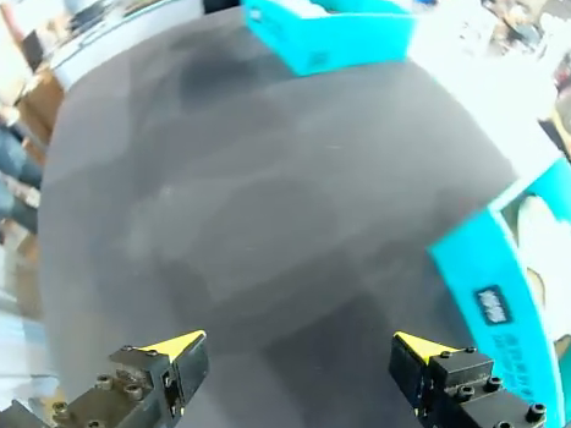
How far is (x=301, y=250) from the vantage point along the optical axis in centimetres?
32.6

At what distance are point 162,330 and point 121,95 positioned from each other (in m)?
0.564

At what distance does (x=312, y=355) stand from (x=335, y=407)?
3.01 inches

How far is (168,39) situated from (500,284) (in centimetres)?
98.2

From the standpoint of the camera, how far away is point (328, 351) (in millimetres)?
272

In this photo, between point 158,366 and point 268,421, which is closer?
point 158,366

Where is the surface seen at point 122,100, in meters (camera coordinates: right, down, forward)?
(-0.396, -0.287, 0.494)

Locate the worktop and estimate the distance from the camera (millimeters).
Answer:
(258, 187), 367 millimeters

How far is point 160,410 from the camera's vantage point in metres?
0.058

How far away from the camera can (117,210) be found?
36.3 centimetres

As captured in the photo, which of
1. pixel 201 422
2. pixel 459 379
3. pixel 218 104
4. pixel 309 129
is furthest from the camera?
pixel 218 104

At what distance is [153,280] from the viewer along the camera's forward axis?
12.37 inches

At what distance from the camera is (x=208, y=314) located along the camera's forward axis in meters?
0.294

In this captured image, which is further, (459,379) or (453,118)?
(453,118)

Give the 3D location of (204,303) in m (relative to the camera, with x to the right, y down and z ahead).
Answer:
(-0.104, 0.111, 0.300)

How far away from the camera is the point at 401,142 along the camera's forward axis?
0.401 metres

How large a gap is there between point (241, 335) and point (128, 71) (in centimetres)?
74.9

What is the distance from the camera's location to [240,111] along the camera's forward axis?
0.437m
